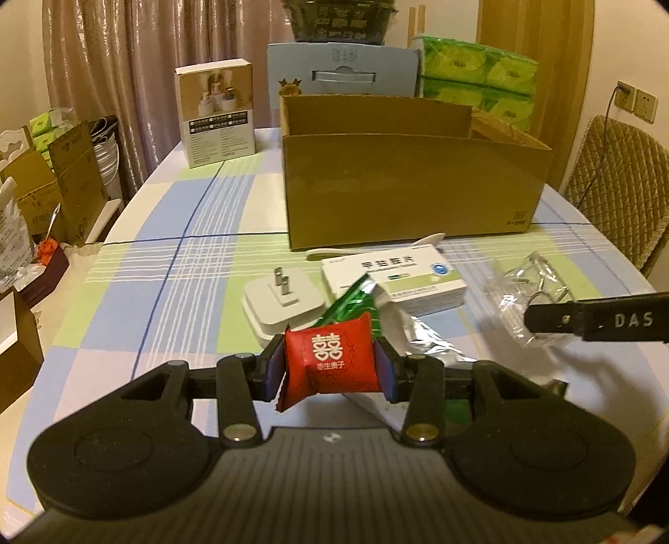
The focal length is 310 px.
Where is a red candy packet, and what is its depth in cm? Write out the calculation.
Pixel: (330, 360)
Endpoints: (316, 327), (329, 394)
Apparent size = √((329 − 316)² + (394 − 327)²) = 68 px
True size ≈ 2.9 cm
Distance from the camera = focal length × true size ÷ apparent size = 310 × 2.9 ÷ 68 = 13.2 cm
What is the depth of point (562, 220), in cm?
43.2
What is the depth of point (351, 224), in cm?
33.5
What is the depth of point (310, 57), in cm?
46.1
